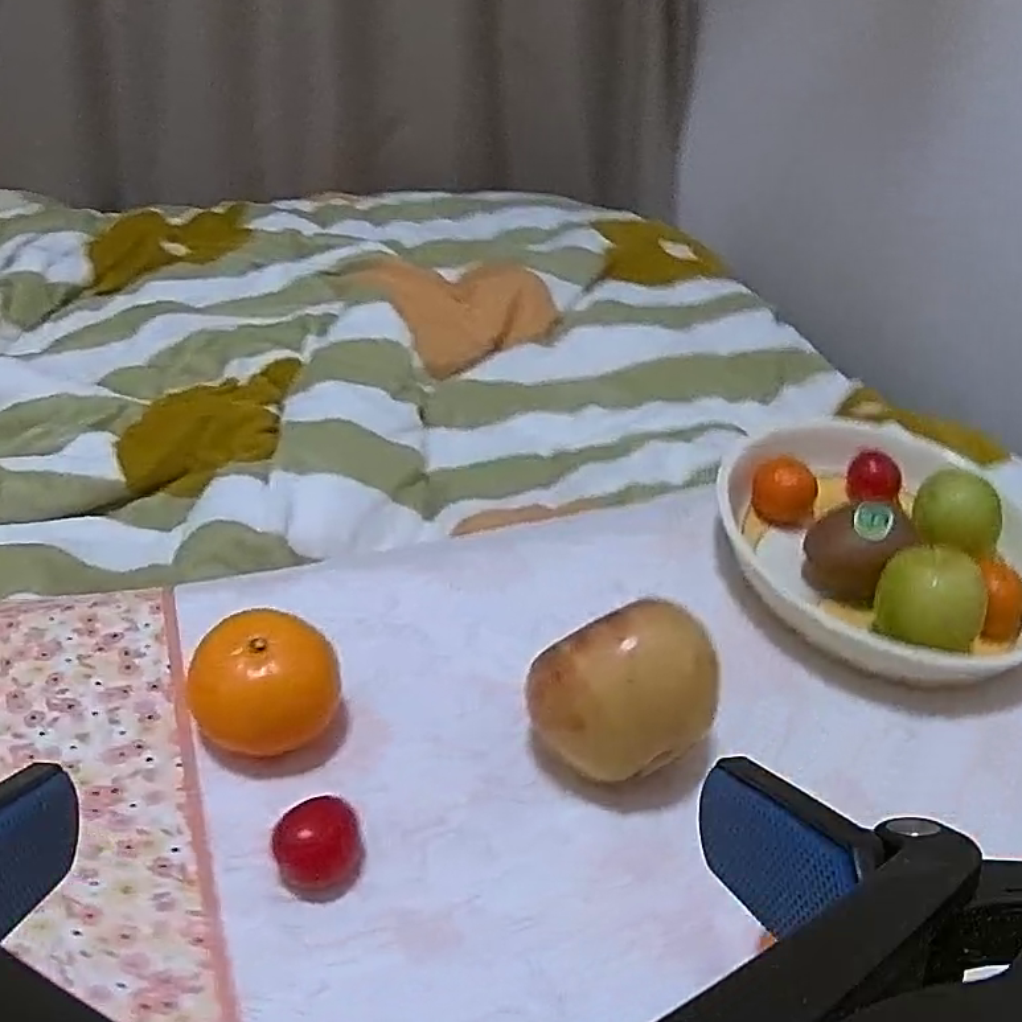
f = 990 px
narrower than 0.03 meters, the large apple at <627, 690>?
No
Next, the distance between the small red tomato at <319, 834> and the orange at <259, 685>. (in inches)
About 2.4 inches
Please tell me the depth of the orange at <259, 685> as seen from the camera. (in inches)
About 14.1 inches
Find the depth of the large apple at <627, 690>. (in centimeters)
About 33.7 centimeters
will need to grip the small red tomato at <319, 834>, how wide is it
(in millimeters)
About 31 millimeters
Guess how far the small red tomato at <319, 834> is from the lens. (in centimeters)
About 32.7 centimeters
